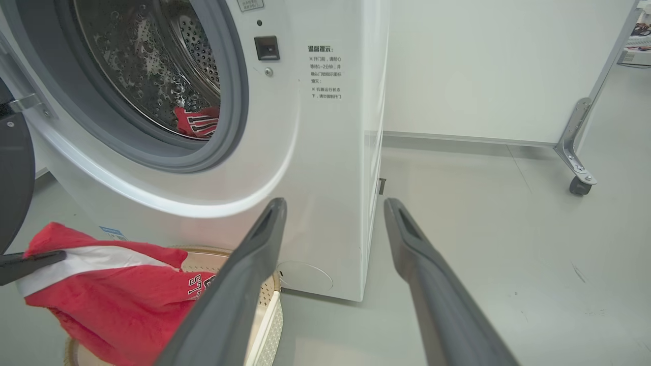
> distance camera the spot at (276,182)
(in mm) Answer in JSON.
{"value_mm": 311}
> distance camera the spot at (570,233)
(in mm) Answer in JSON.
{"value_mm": 571}
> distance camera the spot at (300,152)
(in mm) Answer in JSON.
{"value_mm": 273}
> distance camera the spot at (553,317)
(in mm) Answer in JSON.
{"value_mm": 432}
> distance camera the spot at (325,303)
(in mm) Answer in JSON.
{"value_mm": 483}
